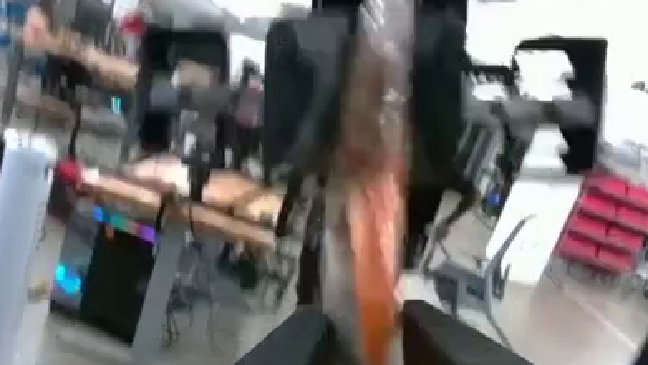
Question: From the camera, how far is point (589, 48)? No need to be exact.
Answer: Looks like 22 cm.

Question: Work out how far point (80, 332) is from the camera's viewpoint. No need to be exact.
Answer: 245 cm from the camera.

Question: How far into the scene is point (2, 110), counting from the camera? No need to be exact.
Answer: Approximately 459 cm.

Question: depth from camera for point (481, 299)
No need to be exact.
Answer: Close to 404 cm.

